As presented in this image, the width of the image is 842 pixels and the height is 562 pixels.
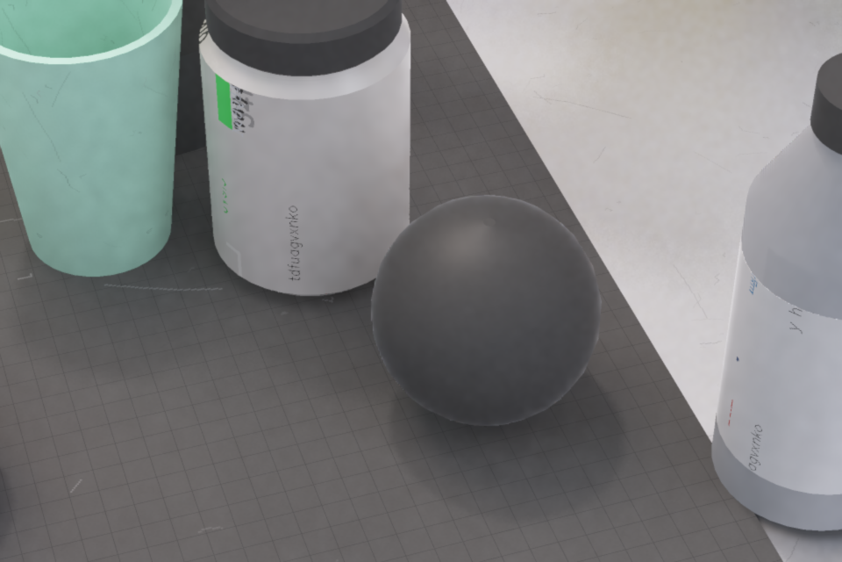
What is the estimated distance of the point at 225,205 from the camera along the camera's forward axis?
0.655 m

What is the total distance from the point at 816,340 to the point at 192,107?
252 mm

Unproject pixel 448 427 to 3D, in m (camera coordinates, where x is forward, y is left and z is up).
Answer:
(0.630, -0.008, -0.043)

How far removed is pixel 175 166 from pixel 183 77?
0.106 feet

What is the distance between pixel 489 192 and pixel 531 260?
12.3cm

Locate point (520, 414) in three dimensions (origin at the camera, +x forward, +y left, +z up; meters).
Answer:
(0.607, -0.028, -0.038)

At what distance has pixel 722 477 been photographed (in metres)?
0.612

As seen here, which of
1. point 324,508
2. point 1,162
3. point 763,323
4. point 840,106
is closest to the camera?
point 840,106

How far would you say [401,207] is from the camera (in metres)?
0.665

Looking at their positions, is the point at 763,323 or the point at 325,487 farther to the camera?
the point at 325,487

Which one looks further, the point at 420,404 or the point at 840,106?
the point at 420,404

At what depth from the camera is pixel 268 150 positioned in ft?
2.060

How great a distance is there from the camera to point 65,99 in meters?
0.621

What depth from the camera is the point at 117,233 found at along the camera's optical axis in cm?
66.6

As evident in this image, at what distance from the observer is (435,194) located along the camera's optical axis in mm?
710

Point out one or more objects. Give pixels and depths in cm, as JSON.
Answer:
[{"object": "ball", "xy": [486, 310], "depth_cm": 58.5}]

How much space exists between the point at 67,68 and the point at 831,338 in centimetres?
22.9

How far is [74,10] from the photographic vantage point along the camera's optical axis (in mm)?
670
